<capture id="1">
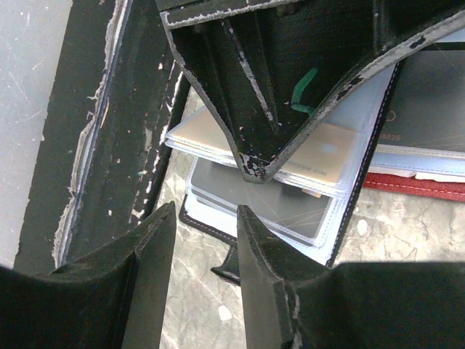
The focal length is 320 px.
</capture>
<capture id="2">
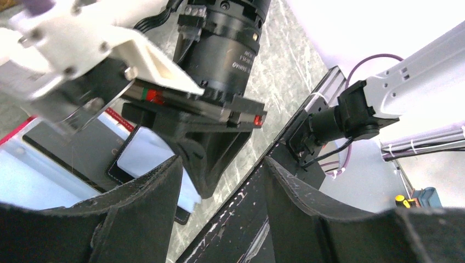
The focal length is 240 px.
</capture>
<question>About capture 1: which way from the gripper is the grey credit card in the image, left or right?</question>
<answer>Right</answer>
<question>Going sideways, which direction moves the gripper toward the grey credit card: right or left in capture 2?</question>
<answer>Left</answer>
